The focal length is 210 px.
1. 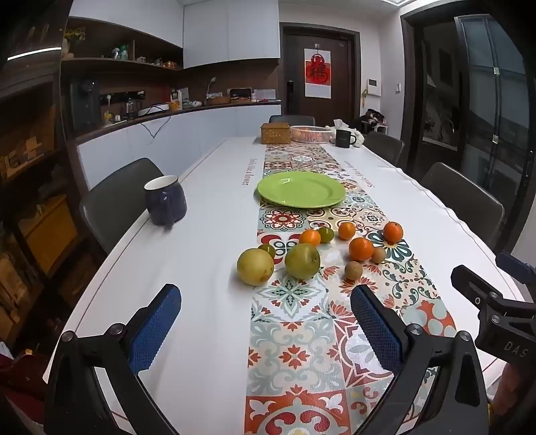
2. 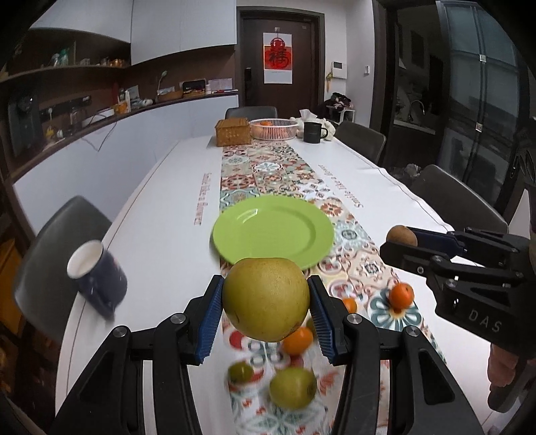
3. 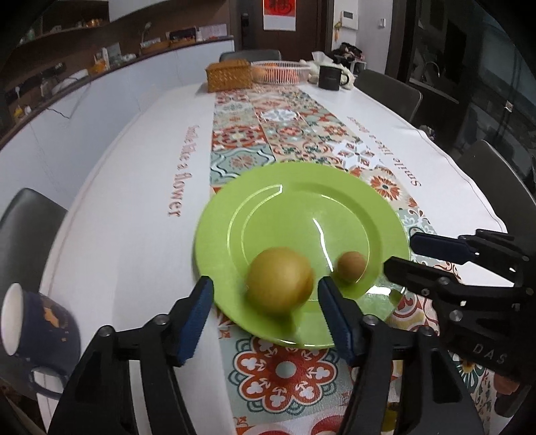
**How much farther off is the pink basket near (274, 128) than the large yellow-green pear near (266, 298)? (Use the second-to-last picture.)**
around 77 cm

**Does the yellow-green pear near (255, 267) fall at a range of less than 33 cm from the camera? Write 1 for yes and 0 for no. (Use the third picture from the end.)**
1

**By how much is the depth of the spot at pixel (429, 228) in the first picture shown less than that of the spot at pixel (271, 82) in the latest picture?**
26 cm

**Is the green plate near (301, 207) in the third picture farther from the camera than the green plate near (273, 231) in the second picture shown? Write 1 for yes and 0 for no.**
0

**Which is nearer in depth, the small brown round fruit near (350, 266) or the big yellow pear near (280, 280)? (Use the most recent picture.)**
the big yellow pear

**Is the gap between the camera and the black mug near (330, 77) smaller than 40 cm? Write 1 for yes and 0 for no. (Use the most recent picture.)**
0

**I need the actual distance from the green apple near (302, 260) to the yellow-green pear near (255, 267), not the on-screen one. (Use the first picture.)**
around 6 cm

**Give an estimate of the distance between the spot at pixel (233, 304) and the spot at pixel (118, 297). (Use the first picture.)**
around 18 cm

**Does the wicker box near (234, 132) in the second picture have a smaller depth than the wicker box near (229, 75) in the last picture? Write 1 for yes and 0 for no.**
0

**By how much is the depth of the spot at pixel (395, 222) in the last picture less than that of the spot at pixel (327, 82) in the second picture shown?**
161 cm

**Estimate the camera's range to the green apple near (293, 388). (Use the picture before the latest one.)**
around 14 cm

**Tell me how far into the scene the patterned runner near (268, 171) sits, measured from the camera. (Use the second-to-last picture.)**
around 61 cm

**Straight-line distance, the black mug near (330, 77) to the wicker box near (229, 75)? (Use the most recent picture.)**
around 35 cm

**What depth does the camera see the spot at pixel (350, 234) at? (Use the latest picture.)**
around 21 cm

